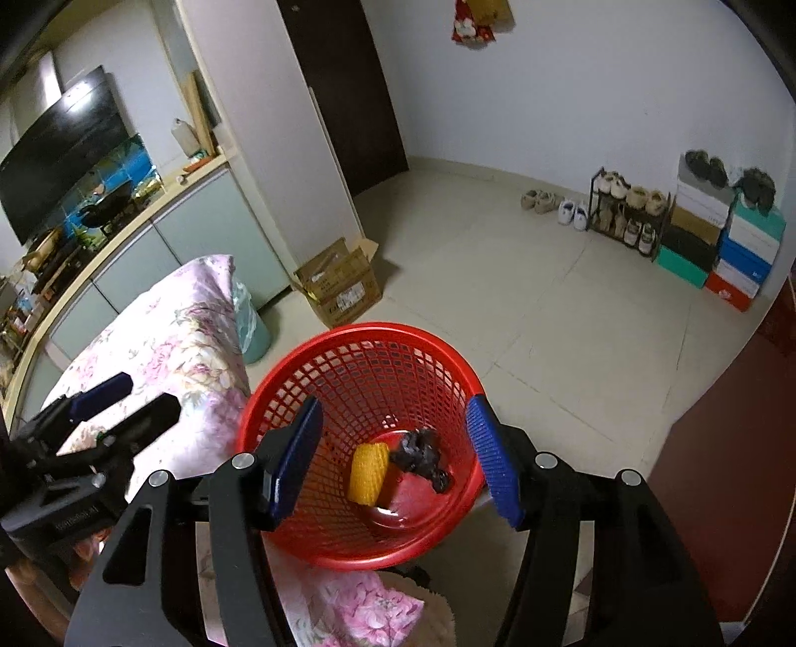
If the goal is to get the teal bin at (x=254, y=324) farther from the photo's vertical midline, should I tap its right or left side?
=> Right.
Which side edge of the image, right or left, would the shoe rack at (x=627, y=214) reach if pushed sideways along the longest route out?
=> Left.
